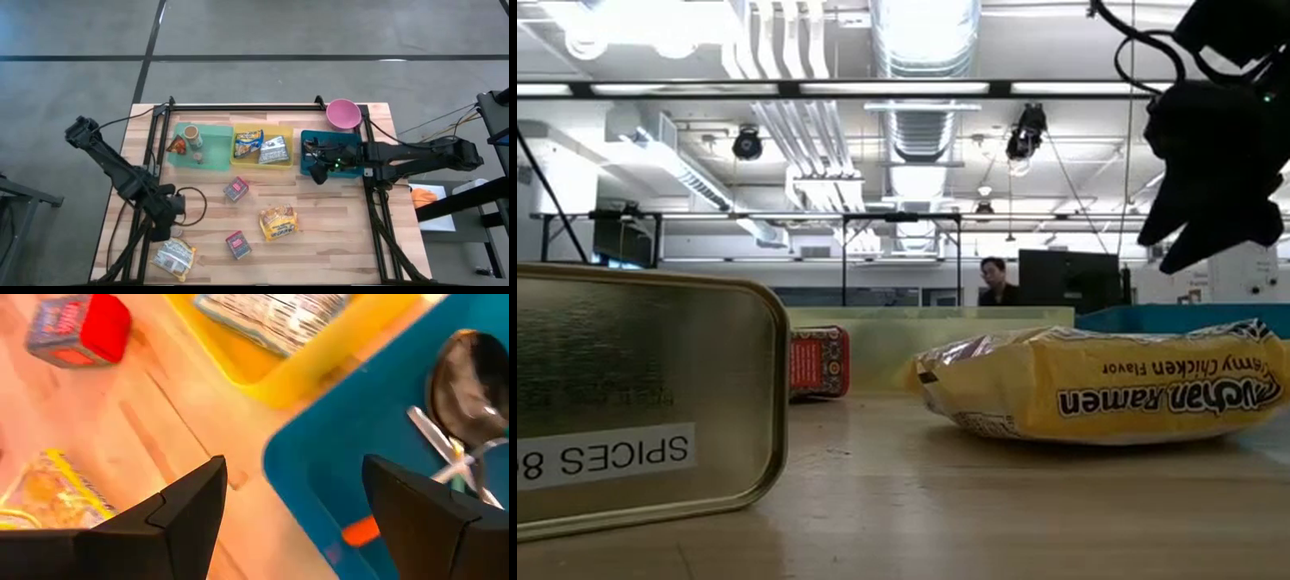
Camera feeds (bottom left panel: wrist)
Prompt: With respect to the gripper, is the dark spoon near (470, 378) located on the left or on the right?
Response: right

Prompt: Ignoring left-right and up-down, how far ahead of the fingers along the approach axis is the dark spoon near (470, 378)? (Unit: centimeters) Just the number.
Response: 7.5

